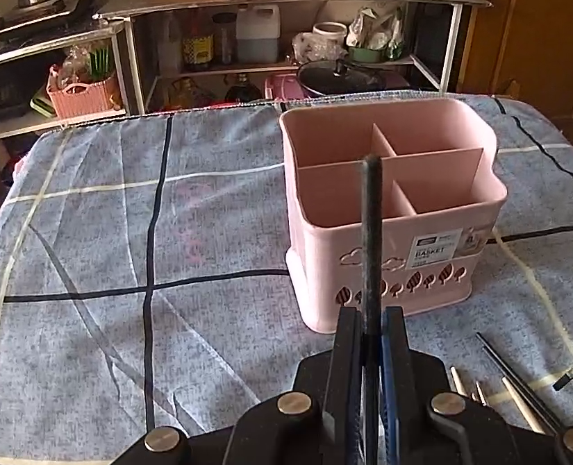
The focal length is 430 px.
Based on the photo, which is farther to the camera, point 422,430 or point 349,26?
point 349,26

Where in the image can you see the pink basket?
[435,209]

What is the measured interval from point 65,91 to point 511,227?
1.251 m

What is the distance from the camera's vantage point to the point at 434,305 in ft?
1.097

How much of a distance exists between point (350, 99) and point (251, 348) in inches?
16.06

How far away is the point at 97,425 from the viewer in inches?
10.55

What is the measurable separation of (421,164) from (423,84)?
4.382 feet

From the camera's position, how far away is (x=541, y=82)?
143.6 cm

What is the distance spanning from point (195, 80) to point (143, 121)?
109.1 cm

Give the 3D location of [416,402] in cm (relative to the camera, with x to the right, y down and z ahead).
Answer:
(2.5, 3.5, 7.9)

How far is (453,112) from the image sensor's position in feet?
1.023

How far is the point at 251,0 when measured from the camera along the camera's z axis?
3.518ft

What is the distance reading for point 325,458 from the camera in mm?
70

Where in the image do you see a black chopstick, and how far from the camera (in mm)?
(372, 237), 103 mm

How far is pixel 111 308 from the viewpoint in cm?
34.3

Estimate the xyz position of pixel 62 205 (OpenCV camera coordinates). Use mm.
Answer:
(-260, -27, 444)

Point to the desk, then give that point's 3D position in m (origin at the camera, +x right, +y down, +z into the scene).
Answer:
(101, 348), at (-0.152, 0.093, 0.315)

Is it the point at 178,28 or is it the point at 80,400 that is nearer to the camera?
the point at 80,400

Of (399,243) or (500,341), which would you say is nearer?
(399,243)

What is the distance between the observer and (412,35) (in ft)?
4.933
